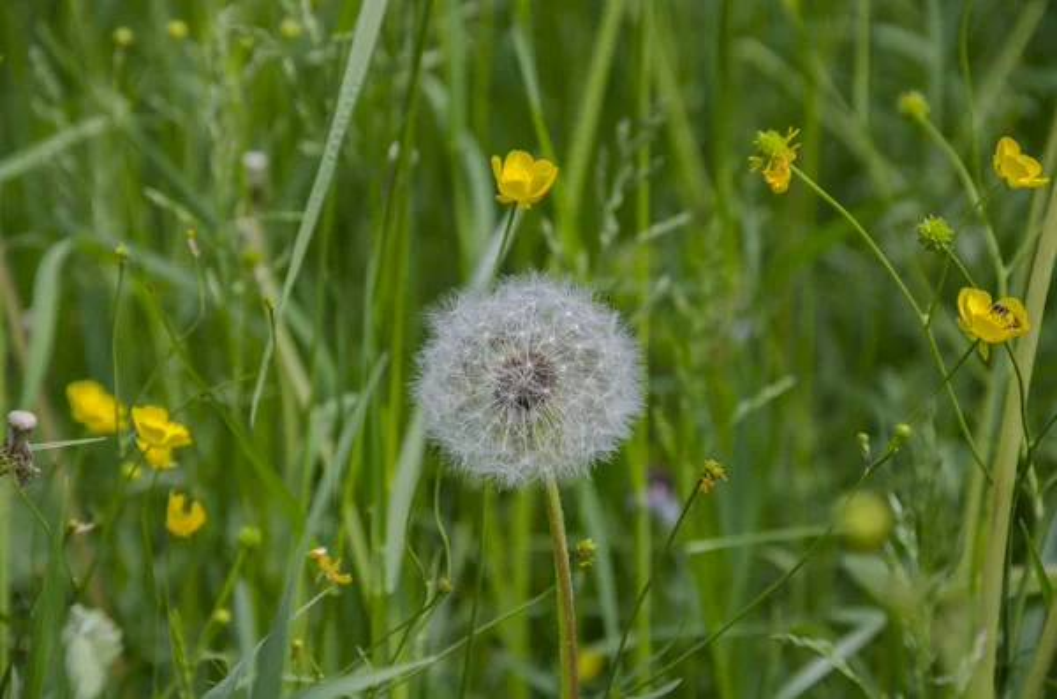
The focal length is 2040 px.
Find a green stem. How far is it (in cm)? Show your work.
Position in the image: (913, 307)
Endpoints: (793, 166), (990, 479)
Size in pixels = √((990 − 793)² + (479 − 166)²) = 370 px
Physical size ≈ 7.5 cm
Distance from the camera = focal length × physical size ÷ size in pixels = 2040 × 7.5 ÷ 370 = 41.4 cm
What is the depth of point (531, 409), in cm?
41.6
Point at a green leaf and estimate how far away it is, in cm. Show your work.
Position in the image: (402, 499)
Endpoints: (386, 594), (416, 411)
Size in pixels = √((416 − 386)² + (594 − 411)²) = 185 px
Physical size ≈ 4.5 cm
Distance from the camera = focal length × physical size ÷ size in pixels = 2040 × 4.5 ÷ 185 = 49.6 cm
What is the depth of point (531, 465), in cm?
40.9
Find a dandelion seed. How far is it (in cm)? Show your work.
Position in the image: (527, 382)
Endpoints: (414, 389), (638, 375)
Size in pixels = √((638 − 414)² + (389 − 375)²) = 224 px
Physical size ≈ 4.7 cm
Distance from the camera = focal length × physical size ÷ size in pixels = 2040 × 4.7 ÷ 224 = 42.8 cm
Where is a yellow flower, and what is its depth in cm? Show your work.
Position in the image: (990, 317)
Endpoints: (959, 307), (1026, 330)
Size in pixels = √((1026 − 959)² + (330 − 307)²) = 71 px
Physical size ≈ 1.4 cm
Distance from the camera = focal length × physical size ÷ size in pixels = 2040 × 1.4 ÷ 71 = 40.2 cm
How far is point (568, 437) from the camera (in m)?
0.415
